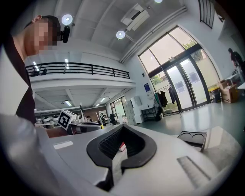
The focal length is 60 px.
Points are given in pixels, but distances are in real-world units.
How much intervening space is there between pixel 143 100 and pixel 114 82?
204.1 cm

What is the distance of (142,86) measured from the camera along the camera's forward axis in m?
3.472

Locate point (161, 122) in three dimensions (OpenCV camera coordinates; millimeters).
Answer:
(1672, 1147, 2158)

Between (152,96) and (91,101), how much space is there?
4.835 metres

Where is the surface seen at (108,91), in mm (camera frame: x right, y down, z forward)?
(-1019, -382, 3979)

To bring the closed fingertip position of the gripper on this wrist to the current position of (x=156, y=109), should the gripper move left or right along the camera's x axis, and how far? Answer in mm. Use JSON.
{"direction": "right", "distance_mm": 1766}

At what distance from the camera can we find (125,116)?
17.146ft

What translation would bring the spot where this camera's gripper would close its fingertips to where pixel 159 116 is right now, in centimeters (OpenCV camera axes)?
(183.7, 92.7, 244.2)

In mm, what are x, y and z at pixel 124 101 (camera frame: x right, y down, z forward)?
(75, 452, 5281)

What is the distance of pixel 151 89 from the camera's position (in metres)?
3.010

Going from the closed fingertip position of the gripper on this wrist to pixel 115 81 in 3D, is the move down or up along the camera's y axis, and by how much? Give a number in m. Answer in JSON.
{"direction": "up", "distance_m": 0.856}

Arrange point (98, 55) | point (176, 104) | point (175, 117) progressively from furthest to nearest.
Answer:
1. point (98, 55)
2. point (176, 104)
3. point (175, 117)

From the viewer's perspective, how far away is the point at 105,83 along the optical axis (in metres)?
2.648

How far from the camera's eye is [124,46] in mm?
3764

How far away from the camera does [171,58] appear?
214.8 cm

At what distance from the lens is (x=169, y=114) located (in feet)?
8.351

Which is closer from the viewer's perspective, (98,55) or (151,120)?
(151,120)

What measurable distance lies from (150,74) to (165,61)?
118.0 cm

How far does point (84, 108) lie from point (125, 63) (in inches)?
236.24

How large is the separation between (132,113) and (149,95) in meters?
1.515

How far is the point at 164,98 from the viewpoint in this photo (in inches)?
95.58

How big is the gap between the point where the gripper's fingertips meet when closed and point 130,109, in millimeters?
3851

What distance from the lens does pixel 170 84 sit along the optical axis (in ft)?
7.950

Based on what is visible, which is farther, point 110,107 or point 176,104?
point 110,107

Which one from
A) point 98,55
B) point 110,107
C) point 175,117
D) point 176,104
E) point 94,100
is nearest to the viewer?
point 175,117

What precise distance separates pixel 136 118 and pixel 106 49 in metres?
5.408
